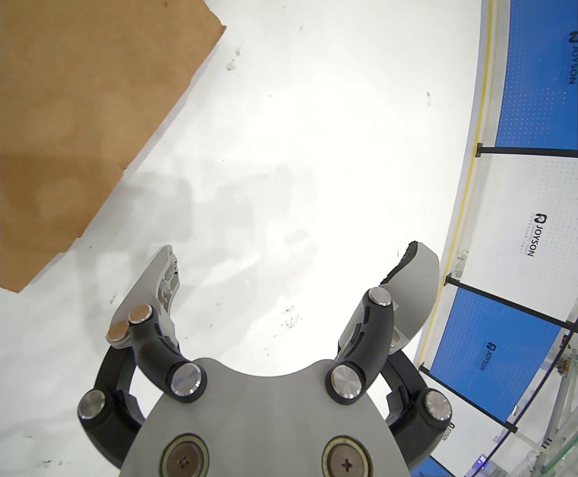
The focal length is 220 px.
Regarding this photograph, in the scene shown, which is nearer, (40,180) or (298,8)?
(40,180)

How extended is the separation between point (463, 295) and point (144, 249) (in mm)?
3333

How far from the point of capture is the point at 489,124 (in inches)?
72.37

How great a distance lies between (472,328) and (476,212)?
4.397 feet

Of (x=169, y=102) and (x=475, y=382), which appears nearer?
(x=169, y=102)

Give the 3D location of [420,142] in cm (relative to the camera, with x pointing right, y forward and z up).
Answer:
(16.8, 22.3, 10.8)

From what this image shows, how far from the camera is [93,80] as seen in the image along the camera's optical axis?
8.6 centimetres

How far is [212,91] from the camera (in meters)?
0.114

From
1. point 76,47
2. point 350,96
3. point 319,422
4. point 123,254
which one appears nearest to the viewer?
point 319,422

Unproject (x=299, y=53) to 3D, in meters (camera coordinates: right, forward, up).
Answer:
(0.020, 0.131, 0.120)

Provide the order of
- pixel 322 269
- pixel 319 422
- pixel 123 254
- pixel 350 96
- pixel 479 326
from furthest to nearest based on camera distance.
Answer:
pixel 479 326 → pixel 322 269 → pixel 350 96 → pixel 123 254 → pixel 319 422

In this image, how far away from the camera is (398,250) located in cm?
26.1

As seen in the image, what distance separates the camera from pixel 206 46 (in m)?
0.101

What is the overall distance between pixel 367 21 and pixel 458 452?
463.6cm

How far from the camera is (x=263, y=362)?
0.194 metres

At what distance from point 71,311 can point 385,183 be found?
10.16 inches

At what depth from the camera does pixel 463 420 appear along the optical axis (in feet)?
8.146

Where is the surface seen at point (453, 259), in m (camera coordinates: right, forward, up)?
(2.144, 2.347, -0.234)

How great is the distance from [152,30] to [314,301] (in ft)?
0.700

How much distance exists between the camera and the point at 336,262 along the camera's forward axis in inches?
8.11

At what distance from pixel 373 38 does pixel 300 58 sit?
0.080 metres

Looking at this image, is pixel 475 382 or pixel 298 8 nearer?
pixel 298 8

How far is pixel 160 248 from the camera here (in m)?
0.124
